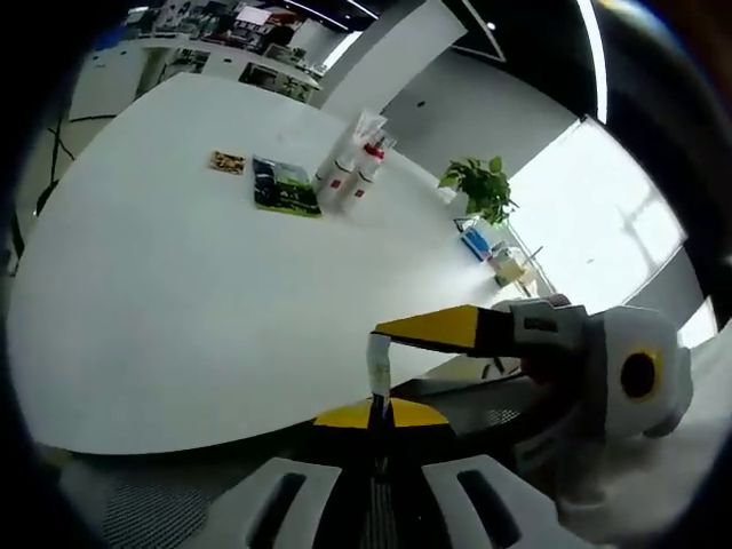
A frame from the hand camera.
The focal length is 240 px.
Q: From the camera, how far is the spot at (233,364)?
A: 0.169 m
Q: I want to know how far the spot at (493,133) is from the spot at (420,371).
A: 2.791 m
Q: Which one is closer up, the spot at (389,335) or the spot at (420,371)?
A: the spot at (389,335)
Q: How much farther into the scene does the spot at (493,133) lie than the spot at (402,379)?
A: 1.743 m
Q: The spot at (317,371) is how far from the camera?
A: 0.219 m
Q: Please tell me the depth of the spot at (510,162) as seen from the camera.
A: 1.976 m
